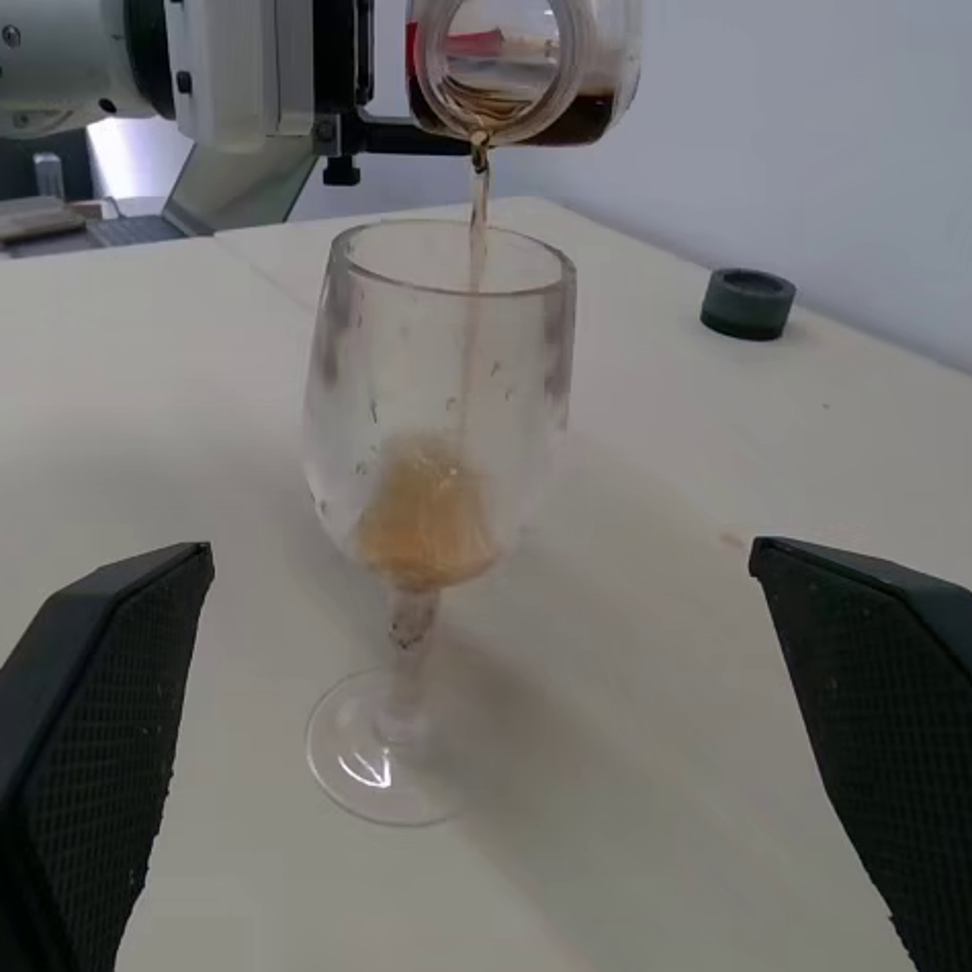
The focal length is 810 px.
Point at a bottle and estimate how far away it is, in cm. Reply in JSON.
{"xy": [569, 91], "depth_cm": 19.3}
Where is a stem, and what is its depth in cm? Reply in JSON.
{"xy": [402, 721], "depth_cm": 29.0}
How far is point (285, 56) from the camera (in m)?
0.208
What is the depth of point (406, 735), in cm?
28.5
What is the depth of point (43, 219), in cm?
111.1
